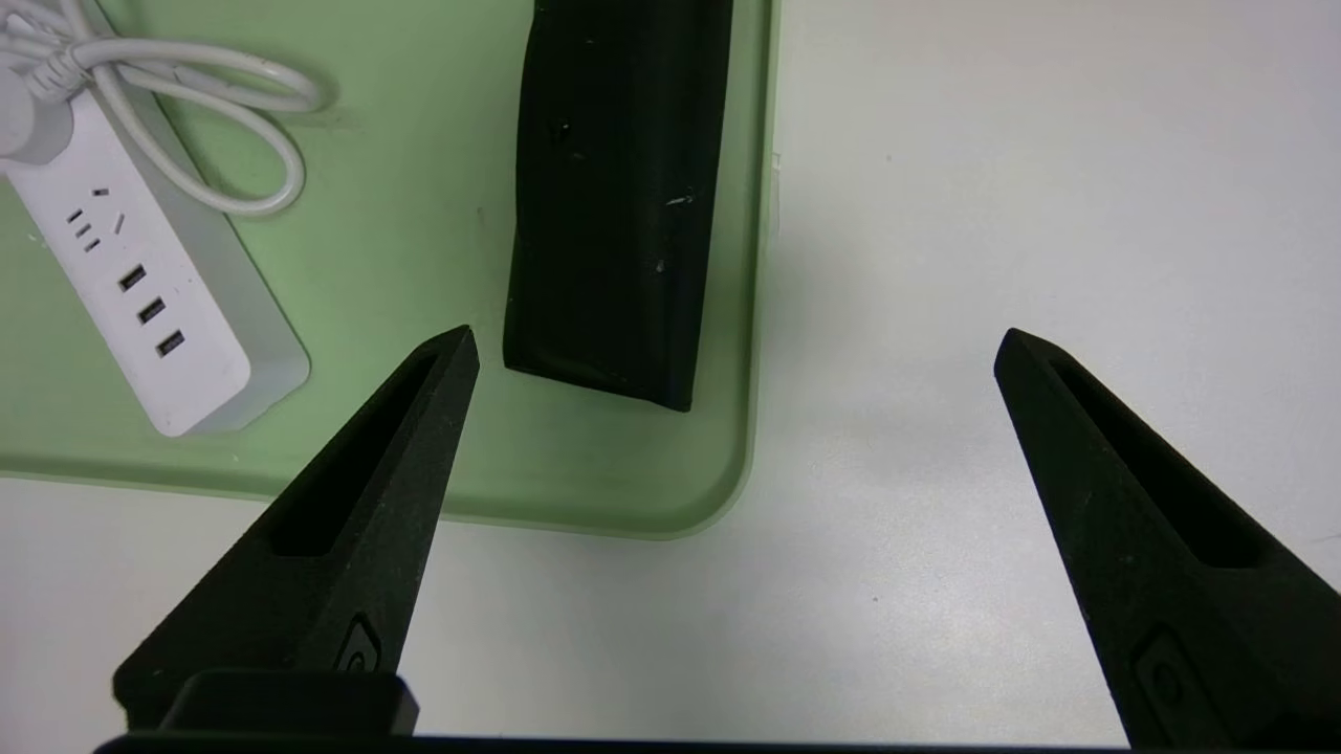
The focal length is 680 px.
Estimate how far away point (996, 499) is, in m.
0.238
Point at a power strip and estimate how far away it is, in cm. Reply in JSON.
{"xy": [136, 284], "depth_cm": 24.5}
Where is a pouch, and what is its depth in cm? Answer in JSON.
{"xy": [618, 190], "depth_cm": 21.1}
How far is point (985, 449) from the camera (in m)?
0.238
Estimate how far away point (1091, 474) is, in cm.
8.9
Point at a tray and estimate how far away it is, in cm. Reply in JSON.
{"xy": [628, 492], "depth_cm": 25.5}
